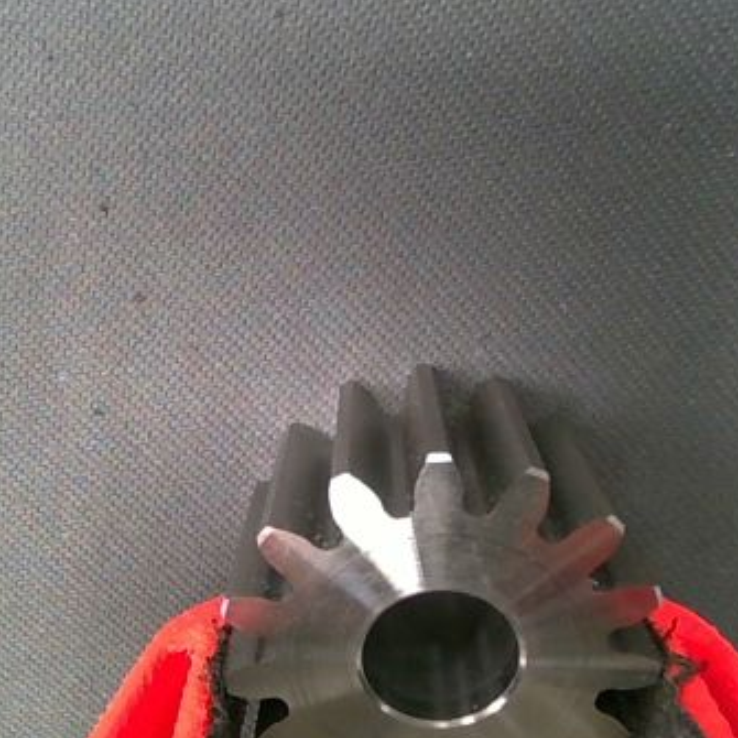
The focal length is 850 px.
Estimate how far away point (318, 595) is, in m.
0.078
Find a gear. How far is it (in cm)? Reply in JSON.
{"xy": [441, 646], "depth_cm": 8.4}
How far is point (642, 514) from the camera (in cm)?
10.0
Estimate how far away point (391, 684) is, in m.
0.083
